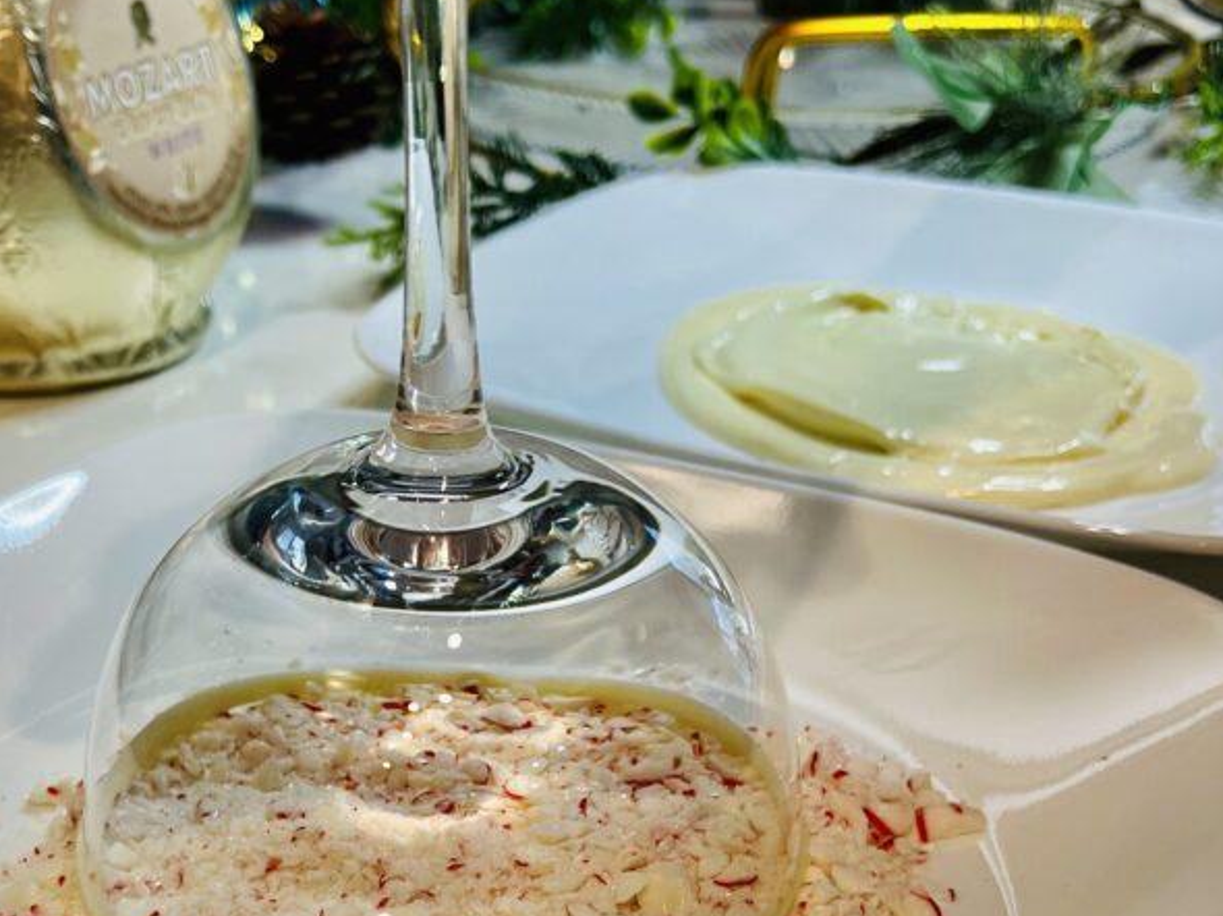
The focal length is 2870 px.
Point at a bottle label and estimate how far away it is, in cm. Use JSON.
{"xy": [150, 79], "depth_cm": 65.5}
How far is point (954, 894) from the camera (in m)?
0.501
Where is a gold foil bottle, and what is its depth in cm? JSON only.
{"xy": [1, 115], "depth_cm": 63.0}
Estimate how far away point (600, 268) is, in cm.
71.8
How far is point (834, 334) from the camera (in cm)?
67.3
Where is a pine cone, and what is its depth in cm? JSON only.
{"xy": [320, 88], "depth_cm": 84.2}
